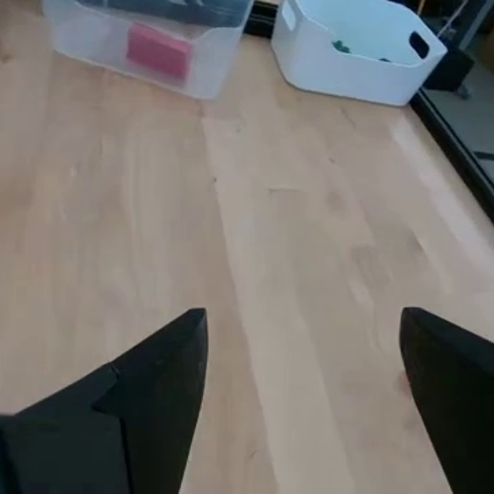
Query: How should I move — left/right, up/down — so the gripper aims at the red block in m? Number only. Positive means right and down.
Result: -0.106, -0.083
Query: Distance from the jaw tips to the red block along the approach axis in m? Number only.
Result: 0.356
